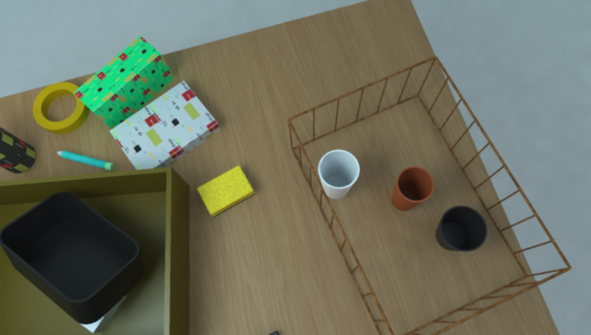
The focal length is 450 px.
shallower of the spot at pixel (155,68) and the spot at pixel (453,63) ... the spot at pixel (155,68)
the spot at pixel (440,15) depth from viewpoint ... 180.5 centimeters
spatial distance the bin at (73,256) to the spot at pixel (49,81) ... 123.7 centimeters
front-most of the spot at pixel (49,81), the bin at (73,256) ... the bin at (73,256)
point-to-point distance the spot at pixel (111,96)–the cup at (338,172) ... 46.5 centimeters
